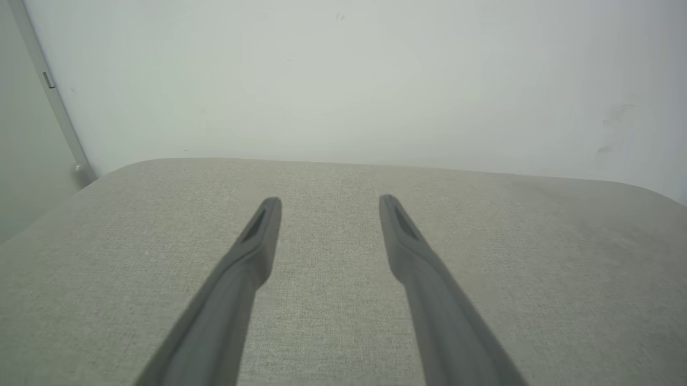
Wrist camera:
**Question:** How much distance separates the camera from the surface at (235, 268) in inches? No need to be exact. Leave out the unit.
**Answer:** 3

**Question:** Which sits further from the lens, the surface at (166, 154) or the surface at (119, 301)?
**Answer:** surface at (166, 154)

**Question:** how far is the surface at (119, 301) from the surface at (510, 66) in real life
Measure in inches. No need to be exact. Leave out the unit.
**Answer:** 30

**Question:** please estimate depth for the surface at (380, 47)
Measure in inches. No need to be exact. Leave out the unit.
**Answer:** 22

**Question:** How far away does the surface at (596, 100) sit from the point where this was shot in inches? No need to be exact. Leave out the unit.
**Answer:** 24

**Question:** Find the depth of the surface at (510, 66). Measure in inches. No need to be exact. Leave out the unit.
**Answer:** 23

